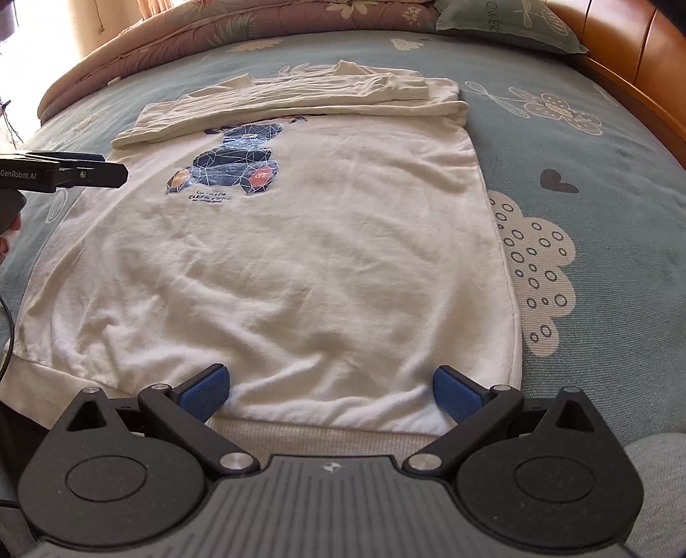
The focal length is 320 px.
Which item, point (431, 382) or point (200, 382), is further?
point (431, 382)

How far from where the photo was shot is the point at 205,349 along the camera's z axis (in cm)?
16.1

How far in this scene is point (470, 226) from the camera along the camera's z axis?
0.196 meters

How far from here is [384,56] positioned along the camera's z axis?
45.5cm

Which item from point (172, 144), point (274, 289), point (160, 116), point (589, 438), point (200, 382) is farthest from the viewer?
point (160, 116)

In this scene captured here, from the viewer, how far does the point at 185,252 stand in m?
0.201

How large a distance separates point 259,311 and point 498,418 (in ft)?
0.440

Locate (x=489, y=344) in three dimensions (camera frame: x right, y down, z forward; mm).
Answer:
(81, 25, 149)

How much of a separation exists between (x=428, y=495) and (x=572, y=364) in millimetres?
151

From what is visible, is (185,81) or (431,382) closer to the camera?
(431,382)

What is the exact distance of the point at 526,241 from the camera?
0.190 m

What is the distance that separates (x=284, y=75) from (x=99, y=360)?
0.482m

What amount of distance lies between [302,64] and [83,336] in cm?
53.0

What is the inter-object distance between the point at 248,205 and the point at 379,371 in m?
0.154

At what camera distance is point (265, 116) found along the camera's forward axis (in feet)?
1.008

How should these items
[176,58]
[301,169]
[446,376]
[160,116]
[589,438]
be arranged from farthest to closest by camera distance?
1. [176,58]
2. [160,116]
3. [301,169]
4. [446,376]
5. [589,438]

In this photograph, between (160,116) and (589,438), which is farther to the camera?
(160,116)

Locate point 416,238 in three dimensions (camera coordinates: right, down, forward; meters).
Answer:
(0.052, -0.035, 0.193)

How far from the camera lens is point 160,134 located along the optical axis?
323 mm

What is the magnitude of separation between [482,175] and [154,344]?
26.0 centimetres

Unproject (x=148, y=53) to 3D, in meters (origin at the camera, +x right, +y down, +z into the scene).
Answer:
(-0.629, -0.825, 0.717)

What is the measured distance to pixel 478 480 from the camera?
0.156 ft

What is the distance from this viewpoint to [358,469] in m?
0.055
